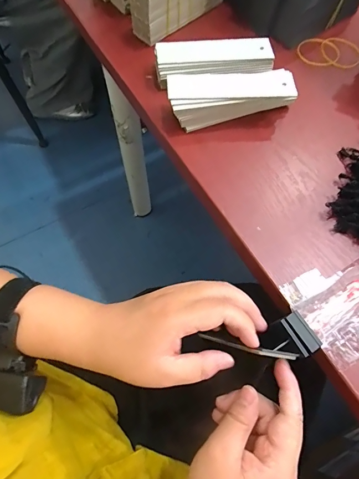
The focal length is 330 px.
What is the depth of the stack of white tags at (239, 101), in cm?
34.3
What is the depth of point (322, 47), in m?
0.41
